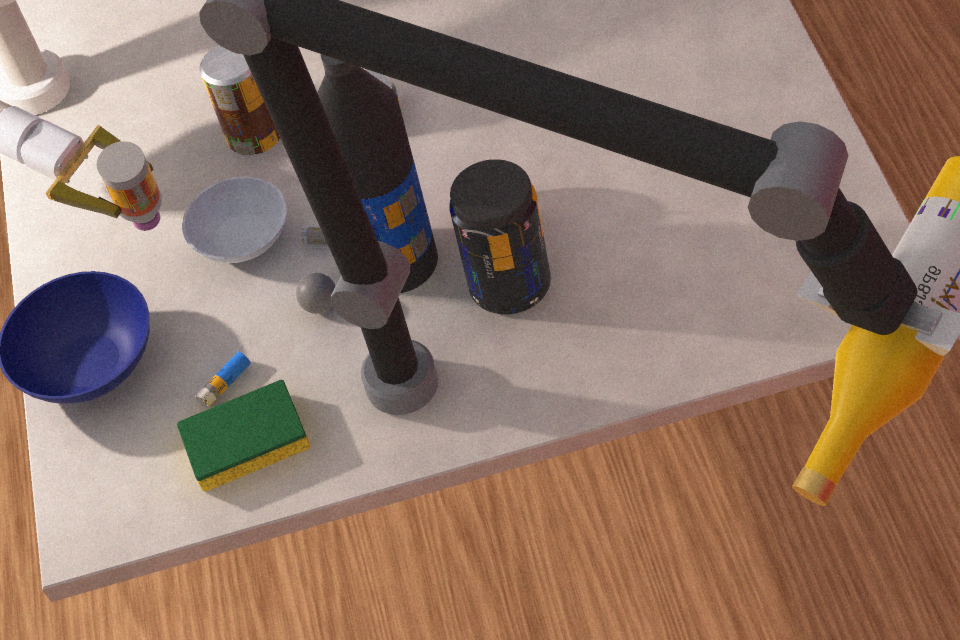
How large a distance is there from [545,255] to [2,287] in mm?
1643

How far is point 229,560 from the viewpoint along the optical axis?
267.5 cm

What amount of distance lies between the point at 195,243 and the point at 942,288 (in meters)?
0.839

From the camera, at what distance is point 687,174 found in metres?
1.207

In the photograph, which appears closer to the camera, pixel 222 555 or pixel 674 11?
pixel 674 11

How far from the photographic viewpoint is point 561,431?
5.447 ft

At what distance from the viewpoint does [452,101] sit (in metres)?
1.944

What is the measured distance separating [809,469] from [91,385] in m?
0.792

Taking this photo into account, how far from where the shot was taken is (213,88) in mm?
1852

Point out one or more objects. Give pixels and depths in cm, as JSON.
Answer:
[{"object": "bottle", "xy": [897, 356], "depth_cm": 133.0}, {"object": "battery", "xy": [222, 379], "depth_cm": 173.5}]

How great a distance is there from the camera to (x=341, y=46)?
1.271m

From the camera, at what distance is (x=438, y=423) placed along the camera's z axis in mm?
1686

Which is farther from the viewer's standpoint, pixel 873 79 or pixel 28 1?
pixel 873 79

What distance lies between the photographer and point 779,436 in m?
2.667

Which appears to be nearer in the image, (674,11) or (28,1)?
(674,11)

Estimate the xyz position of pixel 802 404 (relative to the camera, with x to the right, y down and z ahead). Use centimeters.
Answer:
(51.0, 13.4, 269.6)

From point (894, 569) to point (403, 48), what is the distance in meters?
1.528

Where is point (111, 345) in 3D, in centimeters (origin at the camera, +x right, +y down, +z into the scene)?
(-38.9, 2.7, 179.8)
